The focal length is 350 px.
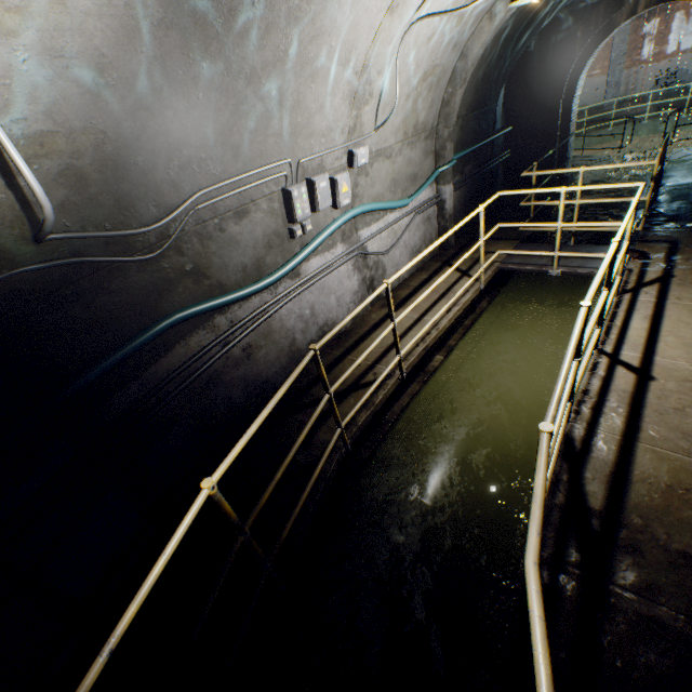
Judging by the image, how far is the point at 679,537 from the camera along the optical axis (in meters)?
2.30

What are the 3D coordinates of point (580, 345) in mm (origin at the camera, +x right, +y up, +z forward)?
(1841, 4, 2721)

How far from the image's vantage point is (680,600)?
205 centimetres

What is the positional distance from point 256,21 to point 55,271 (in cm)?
226

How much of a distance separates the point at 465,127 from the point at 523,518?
699 centimetres

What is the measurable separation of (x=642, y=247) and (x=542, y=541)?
5423mm

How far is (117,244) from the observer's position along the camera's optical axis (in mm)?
2633

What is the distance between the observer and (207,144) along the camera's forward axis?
294cm

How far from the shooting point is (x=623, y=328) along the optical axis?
4082 mm

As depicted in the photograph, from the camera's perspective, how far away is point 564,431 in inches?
123

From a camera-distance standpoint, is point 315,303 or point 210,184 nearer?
point 210,184

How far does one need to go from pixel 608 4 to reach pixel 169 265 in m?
12.4

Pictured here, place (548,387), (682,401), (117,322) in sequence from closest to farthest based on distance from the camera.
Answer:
(117,322) → (682,401) → (548,387)

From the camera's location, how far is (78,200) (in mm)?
2268

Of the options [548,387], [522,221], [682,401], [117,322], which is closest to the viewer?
[117,322]

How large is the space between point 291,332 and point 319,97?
267 cm

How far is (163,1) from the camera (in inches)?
77.0

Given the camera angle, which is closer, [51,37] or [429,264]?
[51,37]

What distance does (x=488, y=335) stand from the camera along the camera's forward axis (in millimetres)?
6176

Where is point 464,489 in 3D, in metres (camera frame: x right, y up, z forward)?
(1.35, -1.63, 3.95)

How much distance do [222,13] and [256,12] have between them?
1.01 feet

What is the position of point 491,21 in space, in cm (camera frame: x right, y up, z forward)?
(203, 453, 482)

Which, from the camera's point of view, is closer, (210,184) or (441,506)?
(210,184)
